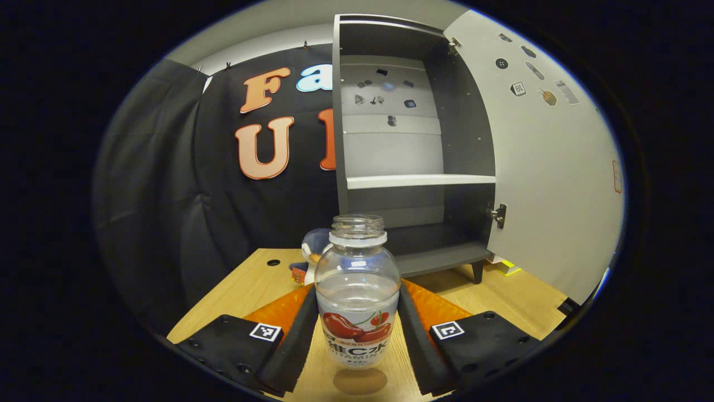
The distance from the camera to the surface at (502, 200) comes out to 30cm.
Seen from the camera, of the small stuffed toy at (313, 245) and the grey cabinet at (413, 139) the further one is the grey cabinet.
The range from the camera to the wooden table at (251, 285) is 44cm.
